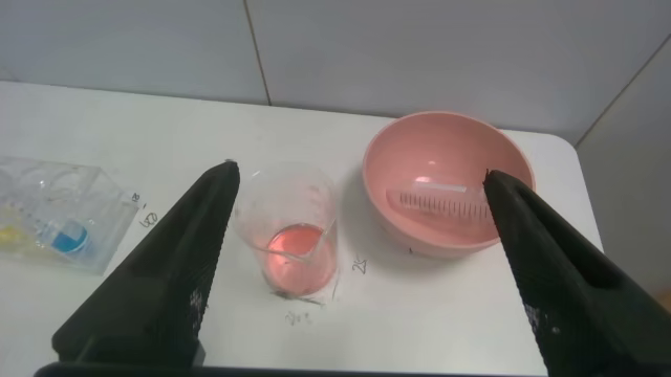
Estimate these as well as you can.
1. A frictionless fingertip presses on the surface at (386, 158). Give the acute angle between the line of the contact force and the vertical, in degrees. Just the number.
61
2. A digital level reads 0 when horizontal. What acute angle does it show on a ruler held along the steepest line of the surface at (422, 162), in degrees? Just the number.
42
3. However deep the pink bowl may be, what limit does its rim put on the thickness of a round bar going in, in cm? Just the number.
14.2
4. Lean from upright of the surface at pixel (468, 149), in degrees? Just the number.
33
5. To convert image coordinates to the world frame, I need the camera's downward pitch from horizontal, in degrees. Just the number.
56
